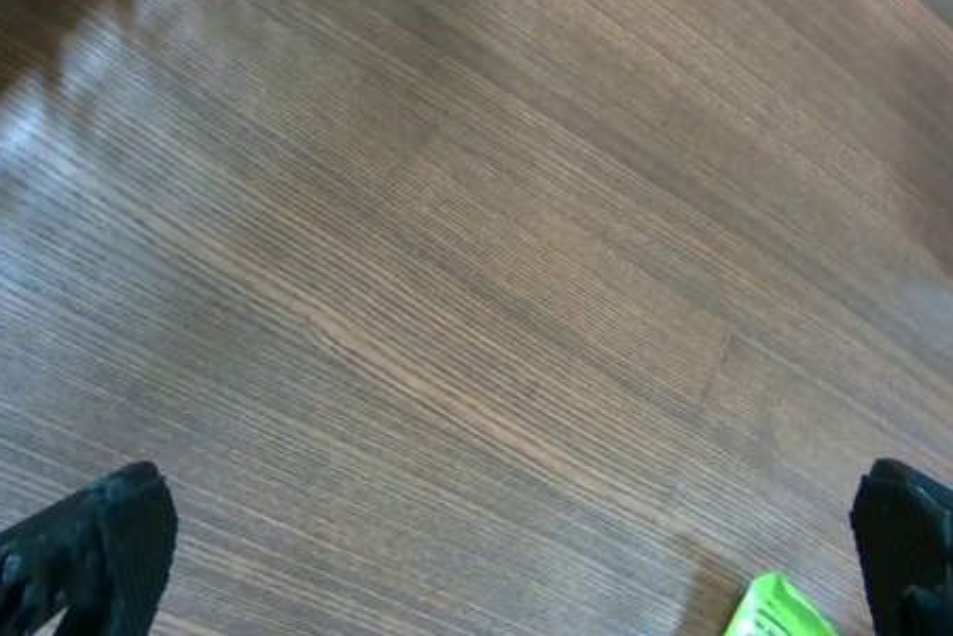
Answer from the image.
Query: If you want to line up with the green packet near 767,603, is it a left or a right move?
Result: The green packet near 767,603? right.
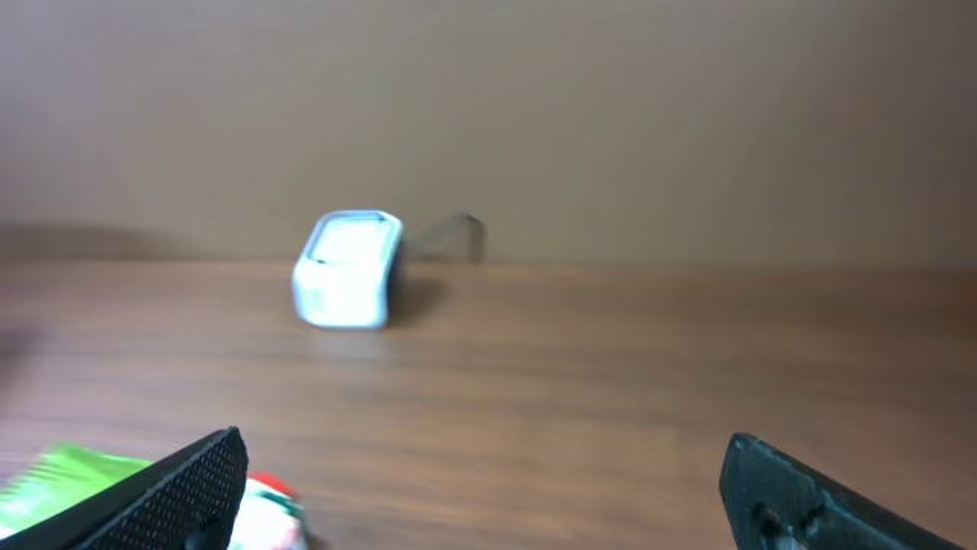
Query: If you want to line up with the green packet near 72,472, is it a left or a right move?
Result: The green packet near 72,472? left.
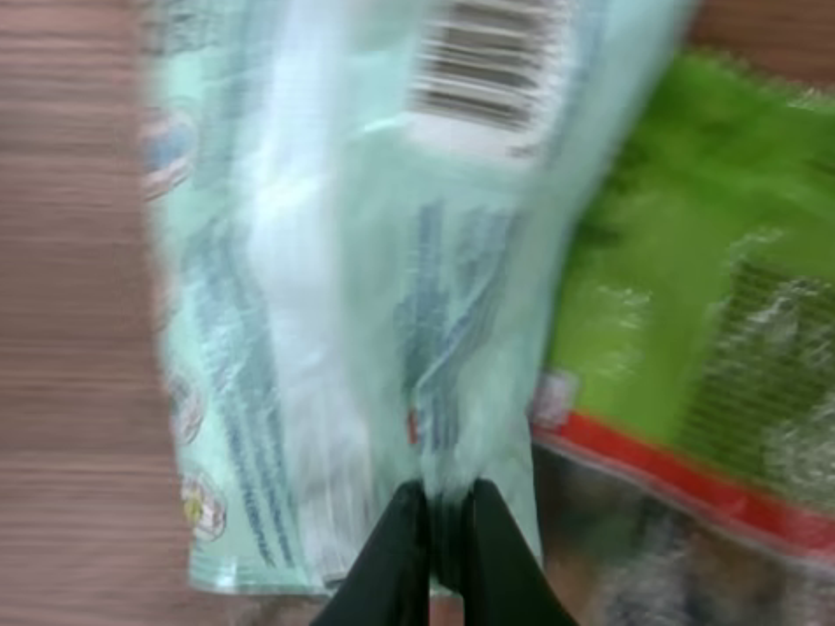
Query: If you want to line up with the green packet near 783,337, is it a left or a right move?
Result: The green packet near 783,337? right.
